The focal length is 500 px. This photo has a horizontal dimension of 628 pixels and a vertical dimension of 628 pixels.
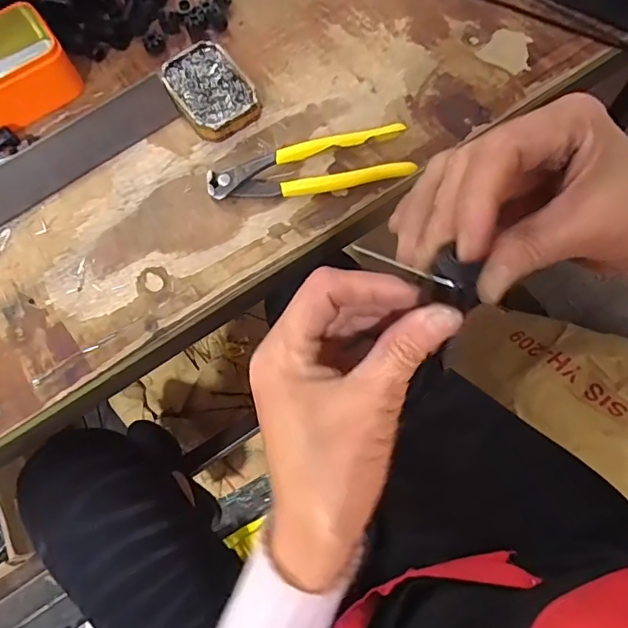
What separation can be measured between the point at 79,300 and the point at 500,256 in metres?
0.32

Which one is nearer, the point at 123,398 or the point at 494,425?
the point at 494,425

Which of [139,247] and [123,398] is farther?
[123,398]

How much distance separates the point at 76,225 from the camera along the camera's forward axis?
41.5cm

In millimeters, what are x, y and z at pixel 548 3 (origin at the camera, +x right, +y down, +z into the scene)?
(209, -277, 449)

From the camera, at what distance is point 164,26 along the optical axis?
0.47 metres

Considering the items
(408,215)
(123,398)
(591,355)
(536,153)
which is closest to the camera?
(536,153)

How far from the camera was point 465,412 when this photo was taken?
418 millimetres

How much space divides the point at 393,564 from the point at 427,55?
45.9cm

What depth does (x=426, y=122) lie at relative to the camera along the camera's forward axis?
0.42m

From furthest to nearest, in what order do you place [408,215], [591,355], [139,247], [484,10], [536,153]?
[591,355]
[484,10]
[139,247]
[408,215]
[536,153]

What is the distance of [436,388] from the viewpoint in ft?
1.40

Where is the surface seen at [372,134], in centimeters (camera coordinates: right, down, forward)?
(4.7, -14.6, 41.0)

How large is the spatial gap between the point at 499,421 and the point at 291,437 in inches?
10.67

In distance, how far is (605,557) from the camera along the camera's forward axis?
1.284 ft

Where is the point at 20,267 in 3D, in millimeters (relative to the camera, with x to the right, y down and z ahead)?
(-237, -38, 406)

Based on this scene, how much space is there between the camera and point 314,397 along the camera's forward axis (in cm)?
21.6

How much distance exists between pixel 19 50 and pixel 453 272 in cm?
46.6

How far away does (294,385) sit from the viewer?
8.55 inches

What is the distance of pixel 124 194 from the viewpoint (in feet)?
1.39

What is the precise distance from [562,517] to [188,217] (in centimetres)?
38.9

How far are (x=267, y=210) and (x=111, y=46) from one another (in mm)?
231

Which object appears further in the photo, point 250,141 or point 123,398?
point 123,398
